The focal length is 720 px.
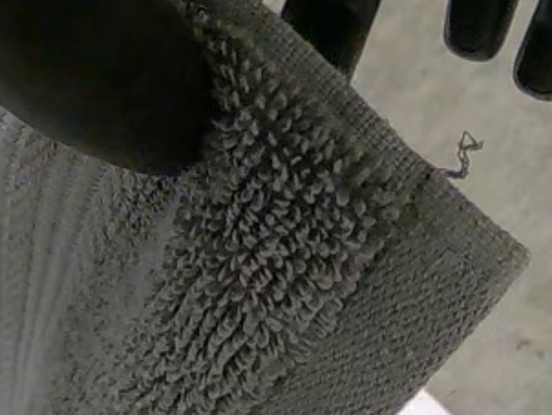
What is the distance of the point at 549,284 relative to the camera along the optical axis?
0.687 meters

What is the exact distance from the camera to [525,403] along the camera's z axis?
0.704 m

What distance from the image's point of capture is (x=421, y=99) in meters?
0.731

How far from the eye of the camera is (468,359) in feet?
2.386

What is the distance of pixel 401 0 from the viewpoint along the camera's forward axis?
73.3cm

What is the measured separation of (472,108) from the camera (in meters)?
0.709
